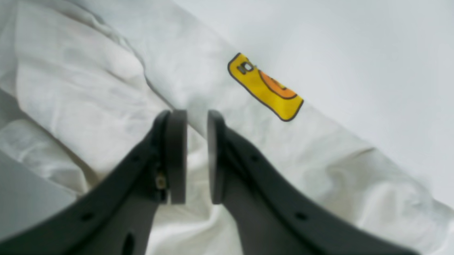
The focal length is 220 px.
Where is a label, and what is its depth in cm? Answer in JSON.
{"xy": [264, 86], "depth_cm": 21.2}
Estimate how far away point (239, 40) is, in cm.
21.6
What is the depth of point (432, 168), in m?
0.221
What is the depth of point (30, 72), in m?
0.165
